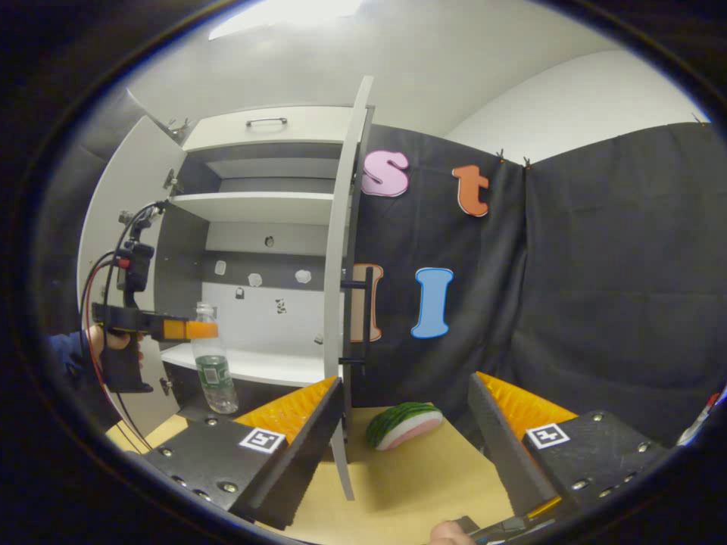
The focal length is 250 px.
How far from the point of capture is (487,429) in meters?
0.087

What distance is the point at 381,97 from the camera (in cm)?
143.7

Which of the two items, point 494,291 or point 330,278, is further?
point 494,291

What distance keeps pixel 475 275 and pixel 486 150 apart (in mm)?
1095

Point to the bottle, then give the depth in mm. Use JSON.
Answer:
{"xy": [213, 370], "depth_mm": 329}

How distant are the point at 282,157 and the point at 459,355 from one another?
3.122 feet

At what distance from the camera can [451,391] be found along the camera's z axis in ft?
2.700

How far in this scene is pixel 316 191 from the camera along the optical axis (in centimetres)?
69.4

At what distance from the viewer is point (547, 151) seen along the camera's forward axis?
2.611ft

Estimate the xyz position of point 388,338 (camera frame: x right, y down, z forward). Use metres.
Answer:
(0.080, 0.258, 0.799)

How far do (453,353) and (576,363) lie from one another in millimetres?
475

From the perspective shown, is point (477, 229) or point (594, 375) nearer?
point (594, 375)

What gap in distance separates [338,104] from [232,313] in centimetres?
72.7

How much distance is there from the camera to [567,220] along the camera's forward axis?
0.641 metres

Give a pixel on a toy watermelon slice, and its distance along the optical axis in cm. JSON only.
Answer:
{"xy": [404, 424], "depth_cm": 68.5}

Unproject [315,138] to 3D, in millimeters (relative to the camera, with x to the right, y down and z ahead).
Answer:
(-119, -331, 454)

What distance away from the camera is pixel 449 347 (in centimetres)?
82.2

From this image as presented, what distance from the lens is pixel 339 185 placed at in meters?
0.237

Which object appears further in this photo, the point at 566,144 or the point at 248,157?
the point at 566,144
